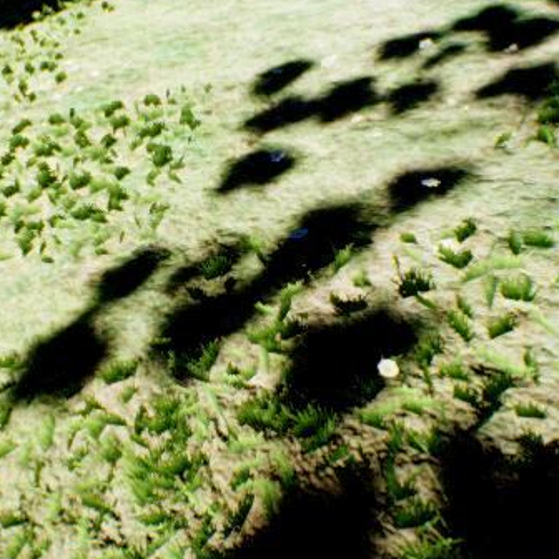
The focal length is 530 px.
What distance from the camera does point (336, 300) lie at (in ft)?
6.10

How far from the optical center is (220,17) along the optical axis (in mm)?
4449

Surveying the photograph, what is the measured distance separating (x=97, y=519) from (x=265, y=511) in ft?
1.56

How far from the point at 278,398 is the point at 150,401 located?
41 cm

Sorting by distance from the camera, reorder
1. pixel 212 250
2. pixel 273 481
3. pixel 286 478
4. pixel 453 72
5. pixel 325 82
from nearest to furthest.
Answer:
pixel 286 478 → pixel 273 481 → pixel 212 250 → pixel 453 72 → pixel 325 82

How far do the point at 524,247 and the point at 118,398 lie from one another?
144cm

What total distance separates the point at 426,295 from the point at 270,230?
28.6 inches

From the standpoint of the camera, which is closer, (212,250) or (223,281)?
(223,281)

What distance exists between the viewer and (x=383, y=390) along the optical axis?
64.3 inches

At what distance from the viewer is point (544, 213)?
199 centimetres

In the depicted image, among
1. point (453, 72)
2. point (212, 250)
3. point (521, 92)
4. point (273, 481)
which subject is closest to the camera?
point (273, 481)

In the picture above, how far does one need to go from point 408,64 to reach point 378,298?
1785 millimetres

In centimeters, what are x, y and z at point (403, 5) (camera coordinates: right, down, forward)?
(85, -192, 372)

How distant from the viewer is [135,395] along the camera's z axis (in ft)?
6.00

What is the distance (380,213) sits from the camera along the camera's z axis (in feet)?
7.16

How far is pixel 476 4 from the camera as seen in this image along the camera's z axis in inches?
137

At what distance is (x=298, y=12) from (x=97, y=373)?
11.1 ft

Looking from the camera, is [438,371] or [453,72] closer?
[438,371]

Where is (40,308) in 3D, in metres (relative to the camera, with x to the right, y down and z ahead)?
(-1.07, 0.13, 2.27)

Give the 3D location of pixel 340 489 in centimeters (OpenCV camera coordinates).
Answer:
(14, 53, 146)

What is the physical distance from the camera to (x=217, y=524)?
57.6 inches

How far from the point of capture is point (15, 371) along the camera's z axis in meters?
2.03

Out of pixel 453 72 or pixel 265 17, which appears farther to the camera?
pixel 265 17
